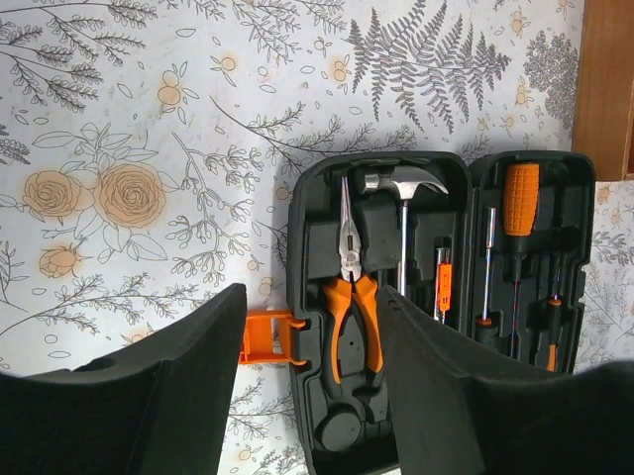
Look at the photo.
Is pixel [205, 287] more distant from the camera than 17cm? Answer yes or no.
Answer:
Yes
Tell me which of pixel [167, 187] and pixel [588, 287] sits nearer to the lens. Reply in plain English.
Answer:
In the comparison between pixel [167, 187] and pixel [588, 287], the closer to the camera is pixel [167, 187].
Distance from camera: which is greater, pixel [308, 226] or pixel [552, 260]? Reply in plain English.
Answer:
Between pixel [308, 226] and pixel [552, 260], the object deeper in the scene is pixel [552, 260].
